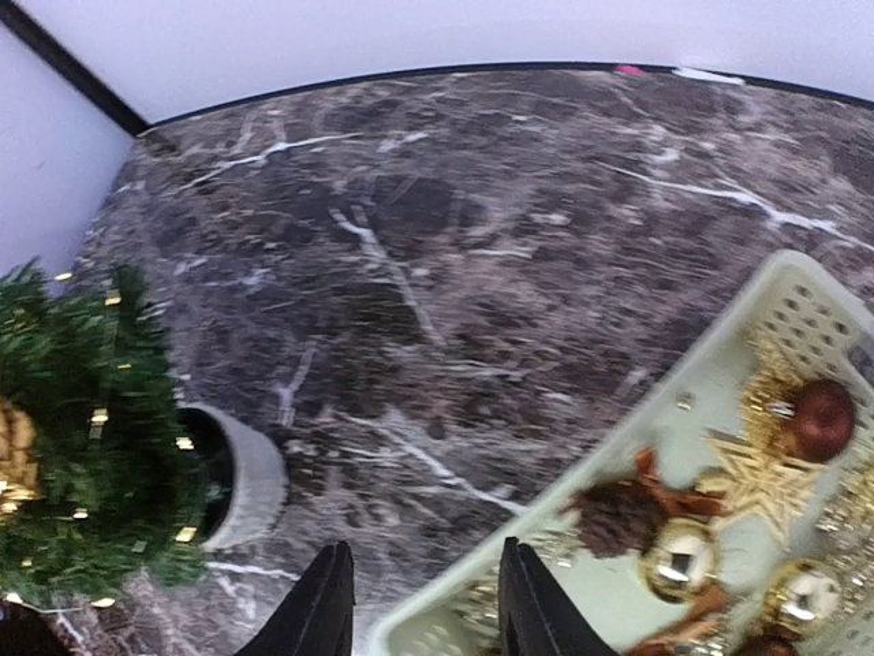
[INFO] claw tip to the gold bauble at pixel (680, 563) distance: 17.9cm
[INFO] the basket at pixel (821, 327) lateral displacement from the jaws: 21.4cm right
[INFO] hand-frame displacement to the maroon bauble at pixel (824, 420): 21.6cm right, then 3.7cm down, then 8.5cm forward
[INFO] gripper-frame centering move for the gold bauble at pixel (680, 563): 13.1cm right, then 10.5cm down
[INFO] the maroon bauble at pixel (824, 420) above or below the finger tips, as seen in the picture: above
